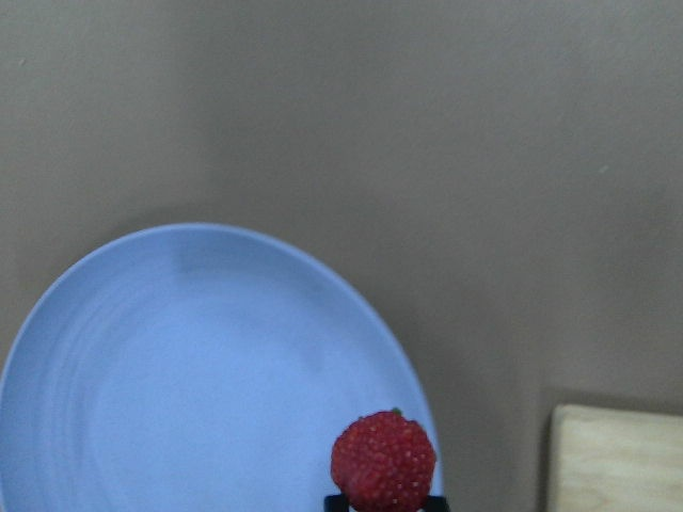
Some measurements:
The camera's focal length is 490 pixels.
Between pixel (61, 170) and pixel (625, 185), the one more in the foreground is pixel (625, 185).
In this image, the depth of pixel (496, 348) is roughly 0.228 metres.
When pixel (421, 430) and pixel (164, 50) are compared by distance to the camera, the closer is pixel (421, 430).
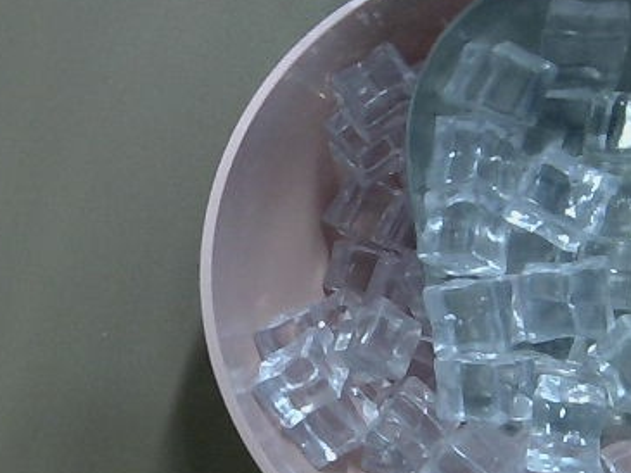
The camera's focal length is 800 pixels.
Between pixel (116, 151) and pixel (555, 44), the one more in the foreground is pixel (555, 44).
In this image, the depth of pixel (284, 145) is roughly 0.273 metres.
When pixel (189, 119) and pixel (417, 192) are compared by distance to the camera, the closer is pixel (417, 192).
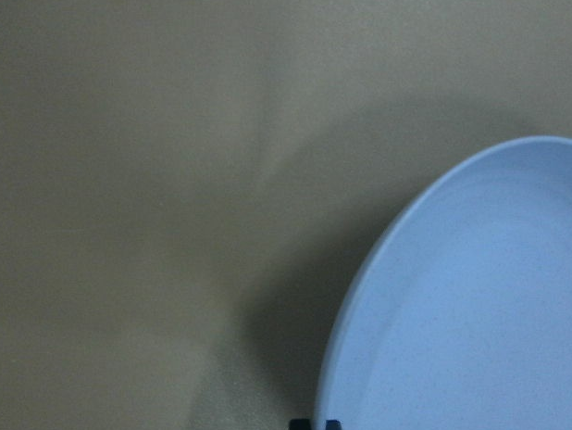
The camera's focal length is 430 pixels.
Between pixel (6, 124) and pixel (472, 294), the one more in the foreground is pixel (6, 124).
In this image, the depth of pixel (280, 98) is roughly 0.182 metres.
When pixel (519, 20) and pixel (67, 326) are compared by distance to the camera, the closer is pixel (67, 326).
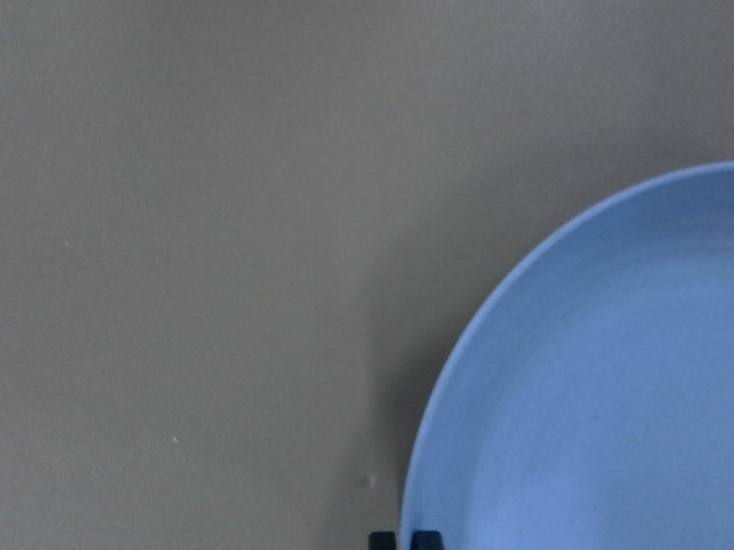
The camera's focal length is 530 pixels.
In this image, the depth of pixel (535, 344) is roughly 0.165 metres.
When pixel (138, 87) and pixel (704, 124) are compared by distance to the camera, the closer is pixel (138, 87).
